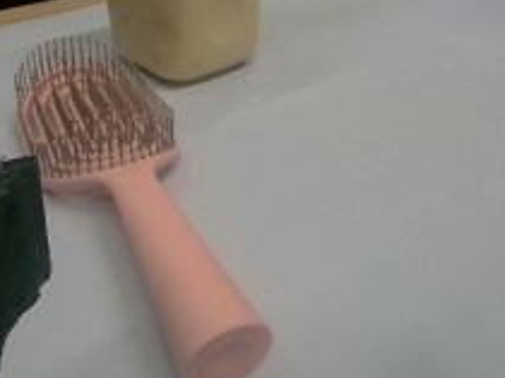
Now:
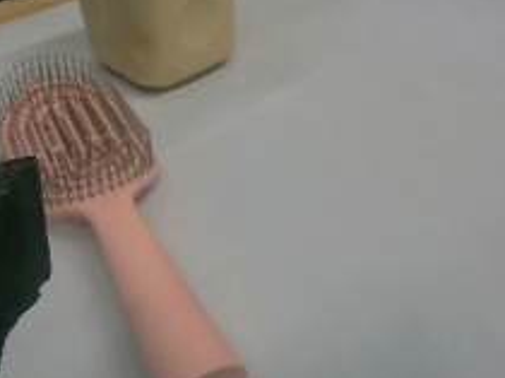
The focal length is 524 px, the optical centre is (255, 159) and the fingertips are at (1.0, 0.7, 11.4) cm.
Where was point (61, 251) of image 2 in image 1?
[77, 224]
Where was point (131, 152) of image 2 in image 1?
[153, 132]
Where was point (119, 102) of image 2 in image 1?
[142, 86]
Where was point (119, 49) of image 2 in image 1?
[143, 40]
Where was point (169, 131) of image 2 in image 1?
[190, 120]
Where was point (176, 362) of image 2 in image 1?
[196, 323]
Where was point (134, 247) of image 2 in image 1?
[155, 212]
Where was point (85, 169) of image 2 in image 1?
[105, 144]
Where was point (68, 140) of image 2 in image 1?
[90, 118]
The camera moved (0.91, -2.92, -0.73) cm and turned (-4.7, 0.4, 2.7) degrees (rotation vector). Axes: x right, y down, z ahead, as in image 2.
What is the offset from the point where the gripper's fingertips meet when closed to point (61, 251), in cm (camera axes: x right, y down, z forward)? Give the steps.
Same point in image 1: (77, 224)
Lens distortion: small
Without the rotation = (77, 224) rotated by (4.7, -0.4, -2.7) degrees = (76, 189)
Parallax in y = 189 - 251 = -62 px
Pixels from centre = 189 - 159 = 30 px
Depth = (focal length * move down - pixels from centre * move ahead) / parallax = (524 * (-2.92) - 30 * (-0.73)) / (-62) = (-1530.08 - (-21.9)) / (-62) = -1508.18 / (-62) = 24.3 cm
Right of the camera = (x - centre x) * depth / focal length = (61 - 255) * 24.3 / 524 = -9.0 cm
Down from the camera = (y - centre y) * depth / focal length = (251 - 159) * 24.3 / 524 = 4.3 cm
From the fingertips = (right, down, depth) - fingertips = (-9.0, 4.3, 24.3) - (1.0, 0.7, 11.4) = (-10.0, 3.6, 12.9) cm
Between the fingers? no
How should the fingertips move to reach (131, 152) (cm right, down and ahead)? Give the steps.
Same point in image 1: (153, 132)
Lens distortion: small
Without the rotation = (153, 132) rotated by (4.7, -0.4, -2.7) degrees = (146, 94)
Parallax in y = 94 - 152 = -58 px
Pixels from centre = 94 - 159 = -65 px
Depth = (focal length * move down - pixels from centre * move ahead) / parallax = (524 * (-2.92) - (-65) * (-0.73)) / (-58) = (-1530.08 - 47.45) / (-58) = -1577.53 / (-58) = 27.2 cm
Right of the camera = (x - centre x) * depth / focal length = (131 - 255) * 27.2 / 524 = -6.4 cm
Down from the camera = (y - centre y) * depth / focal length = (152 - 159) * 27.2 / 524 = -0.4 cm
From the fingertips = (right, down, depth) - fingertips = (-6.4, -0.4, 27.2) - (1.0, 0.7, 11.4) = (-7.4, -1.1, 15.8) cm
Between the fingers? no
